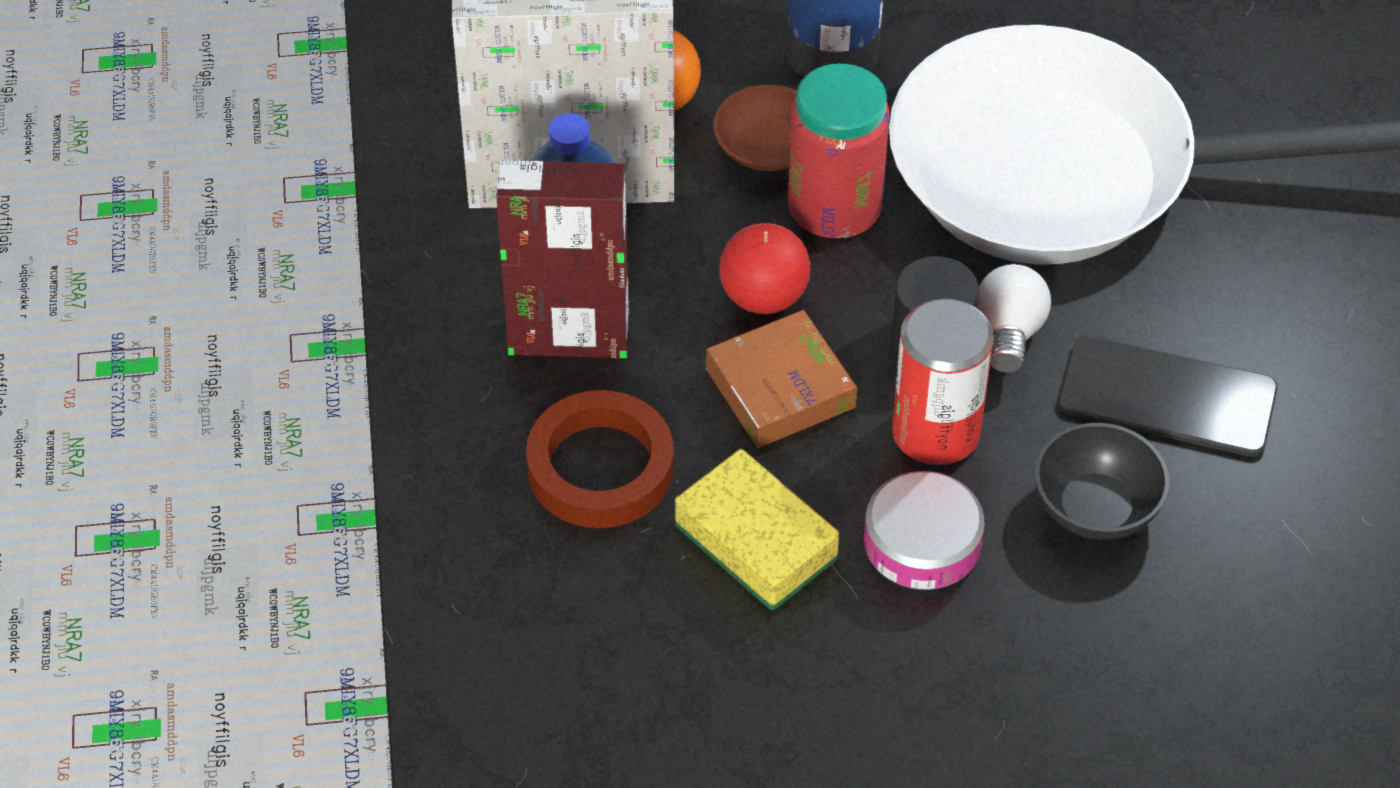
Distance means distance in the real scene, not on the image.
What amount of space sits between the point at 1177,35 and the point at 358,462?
44.83 inches

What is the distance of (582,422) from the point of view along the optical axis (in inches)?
85.86

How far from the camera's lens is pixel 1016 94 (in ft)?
7.844

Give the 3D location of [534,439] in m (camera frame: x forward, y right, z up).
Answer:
(2.153, -0.122, -0.033)

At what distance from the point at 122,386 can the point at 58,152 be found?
1.204 ft

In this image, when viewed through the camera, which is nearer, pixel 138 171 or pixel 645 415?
pixel 645 415

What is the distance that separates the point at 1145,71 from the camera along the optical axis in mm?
2356

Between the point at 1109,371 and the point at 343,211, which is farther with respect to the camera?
the point at 343,211

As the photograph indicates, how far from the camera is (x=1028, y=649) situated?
2.072 meters

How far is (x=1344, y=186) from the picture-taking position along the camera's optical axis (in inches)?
92.00

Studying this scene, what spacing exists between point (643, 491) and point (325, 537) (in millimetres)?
1071

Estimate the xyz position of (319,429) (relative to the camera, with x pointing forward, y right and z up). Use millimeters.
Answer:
(3217, -418, -39)

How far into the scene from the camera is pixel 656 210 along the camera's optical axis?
231.9 centimetres

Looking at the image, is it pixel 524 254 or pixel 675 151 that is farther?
pixel 675 151

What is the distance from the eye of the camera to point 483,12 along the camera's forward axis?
2.154 meters

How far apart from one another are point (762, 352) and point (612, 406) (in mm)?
122

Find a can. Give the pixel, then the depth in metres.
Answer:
(941, 381), 2.084 metres

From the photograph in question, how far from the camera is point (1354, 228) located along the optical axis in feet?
7.579

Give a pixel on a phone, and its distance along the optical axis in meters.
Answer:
(1169, 395), 2.199 meters
